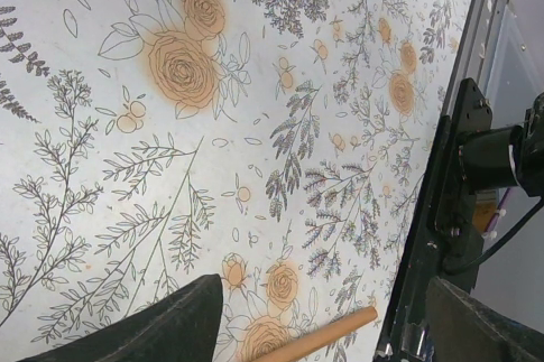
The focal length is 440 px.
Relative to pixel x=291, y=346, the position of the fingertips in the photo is higher.
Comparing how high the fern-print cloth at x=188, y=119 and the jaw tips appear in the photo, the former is higher.
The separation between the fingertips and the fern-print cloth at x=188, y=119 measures 147 millimeters.
